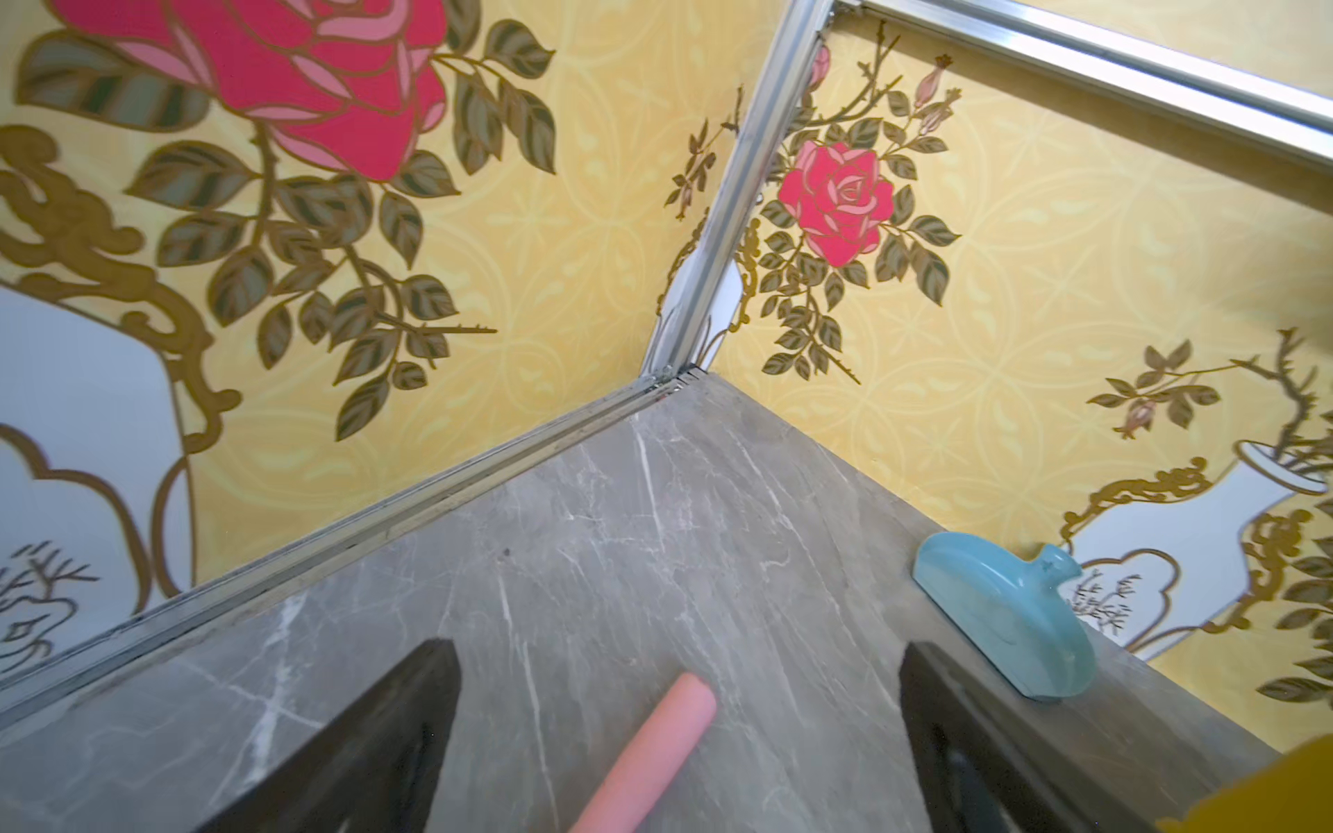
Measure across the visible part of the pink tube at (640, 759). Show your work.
True size ≈ 2.5 cm
Opposite edges: (624, 748), (672, 780)
Size in the image = √((672 - 624)² + (780 - 748)²) = 58 px
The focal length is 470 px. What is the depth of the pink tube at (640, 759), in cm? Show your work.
Depth = focal length × true size / size in the image = 470 × 2.5 / 58 = 20.3 cm
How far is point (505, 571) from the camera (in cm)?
27.8
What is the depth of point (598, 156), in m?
0.347
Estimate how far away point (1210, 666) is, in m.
0.439
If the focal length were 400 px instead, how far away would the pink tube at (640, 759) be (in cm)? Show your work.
Depth = focal length × true size / size in the image = 400 × 2.5 / 58 = 17.2 cm
